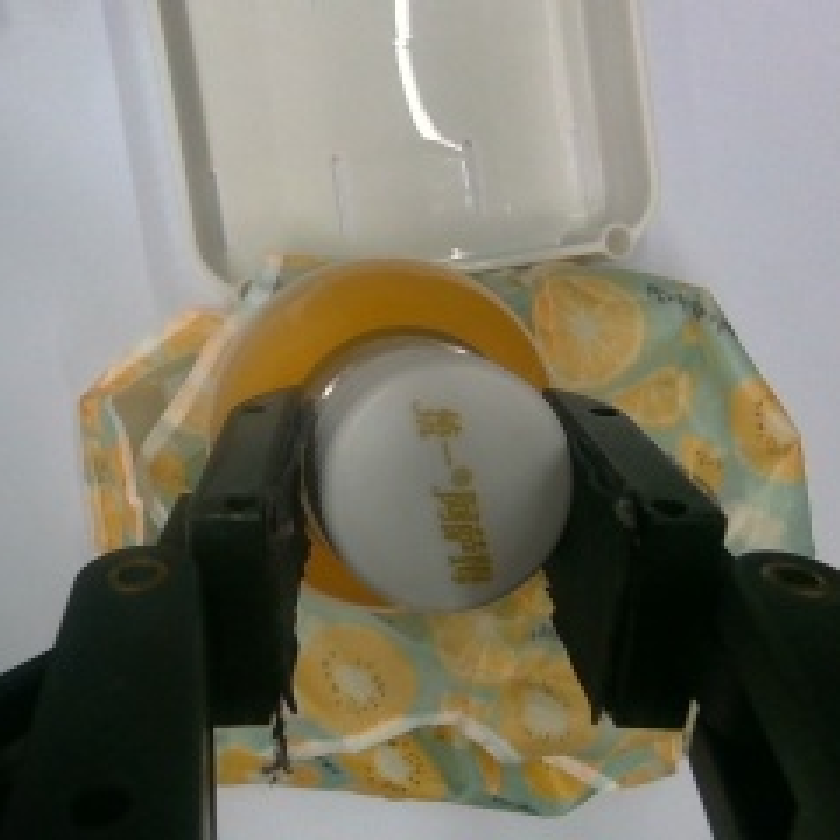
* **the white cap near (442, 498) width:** 3 cm
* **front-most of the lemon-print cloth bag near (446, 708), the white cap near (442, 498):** the white cap
